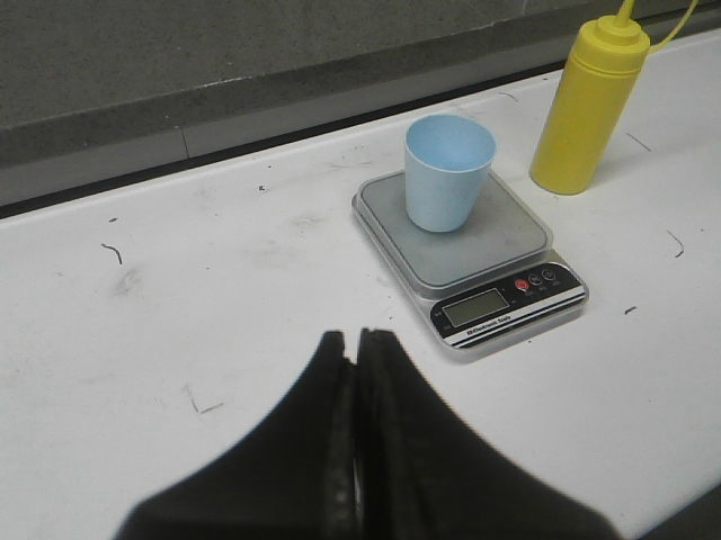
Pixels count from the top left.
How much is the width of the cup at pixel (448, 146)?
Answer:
67 mm
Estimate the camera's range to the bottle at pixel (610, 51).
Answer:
472 mm
